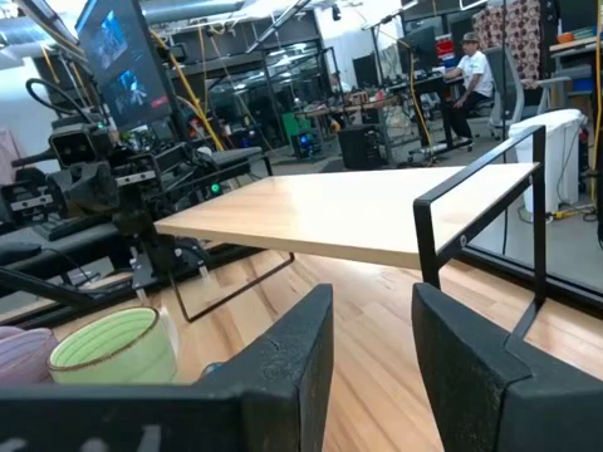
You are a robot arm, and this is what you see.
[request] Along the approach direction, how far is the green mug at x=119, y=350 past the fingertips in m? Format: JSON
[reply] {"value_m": 0.161}
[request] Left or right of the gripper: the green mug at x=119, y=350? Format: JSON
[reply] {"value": "left"}
